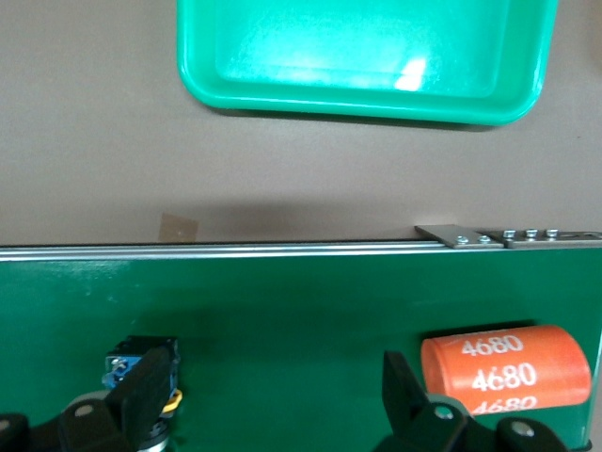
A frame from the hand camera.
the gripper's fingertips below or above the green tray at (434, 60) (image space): Below
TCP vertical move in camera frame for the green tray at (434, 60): Up
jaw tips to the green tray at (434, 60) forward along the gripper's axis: 12 centimeters
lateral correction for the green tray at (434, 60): Right
